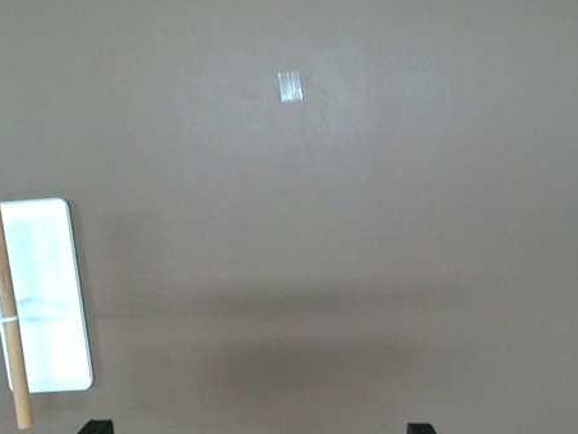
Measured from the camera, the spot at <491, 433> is 60.0 cm away.
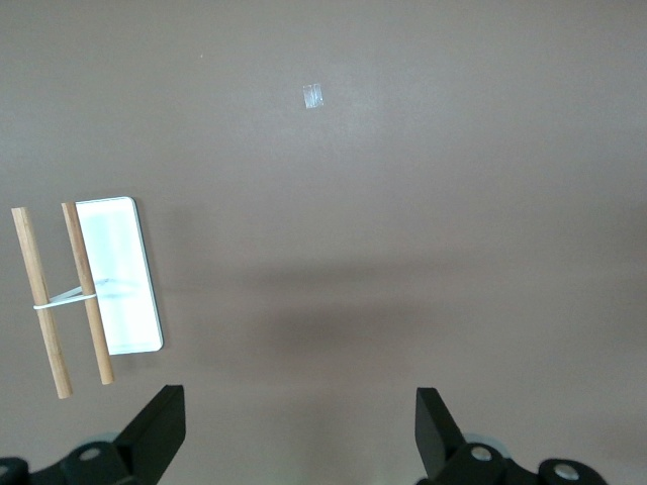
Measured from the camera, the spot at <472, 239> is 56.6 cm away.
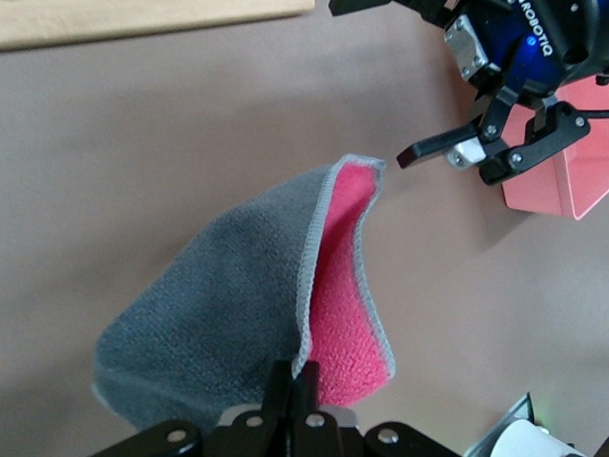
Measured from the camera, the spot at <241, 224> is 19.1 cm away.
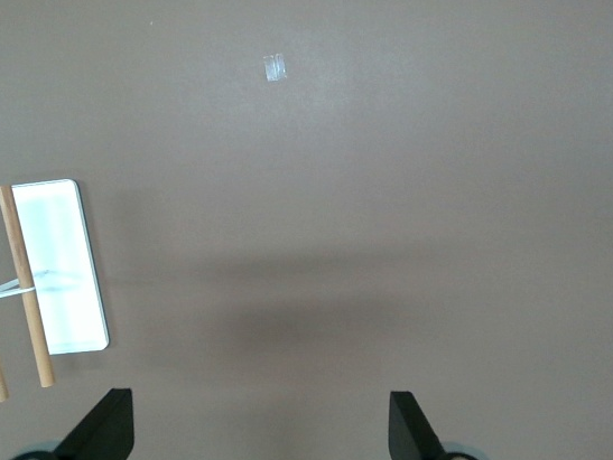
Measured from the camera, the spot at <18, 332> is 60.1 cm away.
